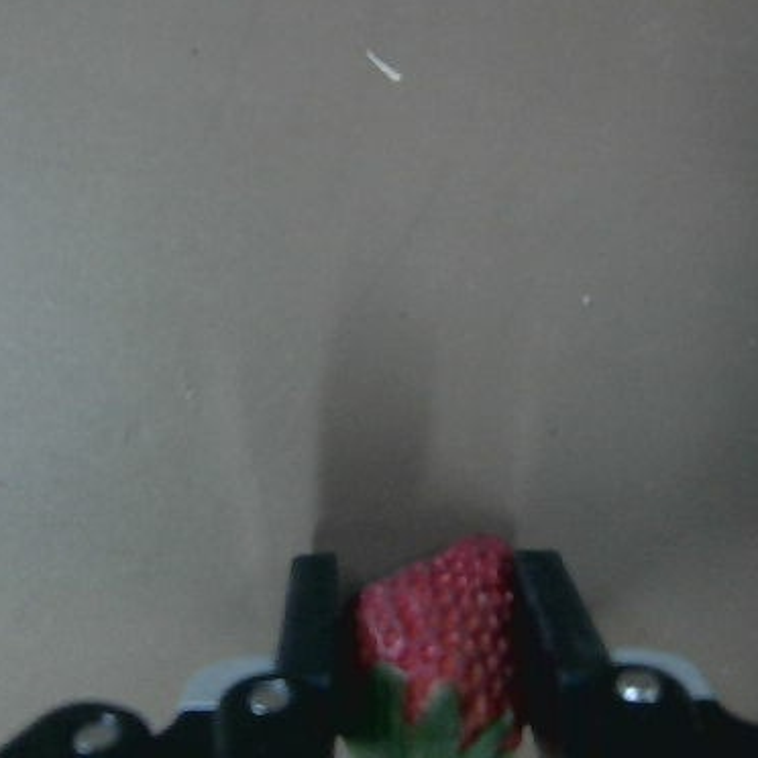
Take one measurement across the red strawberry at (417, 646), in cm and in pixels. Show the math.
Real size: about 2.2 cm
Endpoints: (357, 646), (510, 646)
Size in pixels = 510 - 357 = 153 px
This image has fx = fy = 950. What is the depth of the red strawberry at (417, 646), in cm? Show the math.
Distance from the camera = focal length * real size / size in pixels = 950 * 2.2 / 153 = 13.7 cm
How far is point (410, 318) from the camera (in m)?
0.150
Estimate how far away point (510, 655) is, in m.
0.139
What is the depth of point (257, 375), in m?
0.151
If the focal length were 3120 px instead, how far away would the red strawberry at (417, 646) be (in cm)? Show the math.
Distance from the camera = focal length * real size / size in pixels = 3120 * 2.2 / 153 = 44.9 cm
